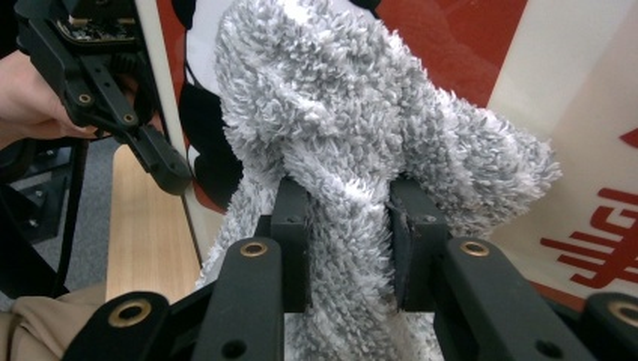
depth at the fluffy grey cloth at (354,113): 8.4 cm
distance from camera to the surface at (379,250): 8.6 cm
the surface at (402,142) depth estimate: 9.0 cm
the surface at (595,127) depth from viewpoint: 9.4 cm
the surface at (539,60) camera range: 9.2 cm
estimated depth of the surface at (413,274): 7.8 cm
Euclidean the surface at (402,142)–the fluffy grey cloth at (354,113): 1.6 cm
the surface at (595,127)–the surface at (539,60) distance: 2.6 cm
